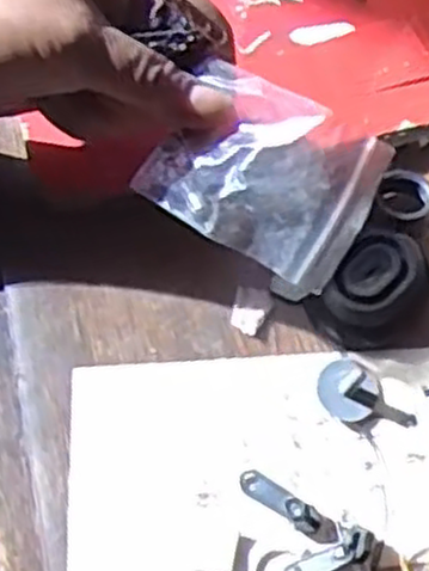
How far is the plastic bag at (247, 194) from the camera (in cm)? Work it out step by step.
Opposite edges: (151, 152), (341, 263)
Physical span ≈ 7.8 cm
Span in the image = √((341 − 151)² + (263 − 152)²) = 220 px
Focal length ≈ 940 px
Distance from the camera = focal length × physical span ÷ span in the image = 940 × 7.8 ÷ 220 = 33.3 cm
